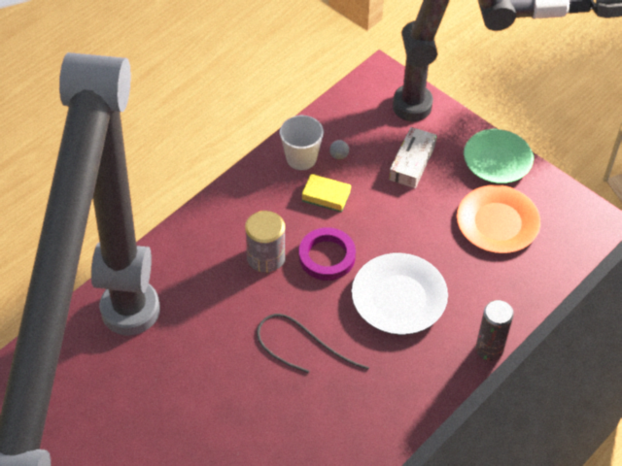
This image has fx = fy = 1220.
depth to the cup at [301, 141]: 254 cm.
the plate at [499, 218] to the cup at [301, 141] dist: 44 cm.
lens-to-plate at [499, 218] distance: 245 cm.
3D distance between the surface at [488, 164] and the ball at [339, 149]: 31 cm.
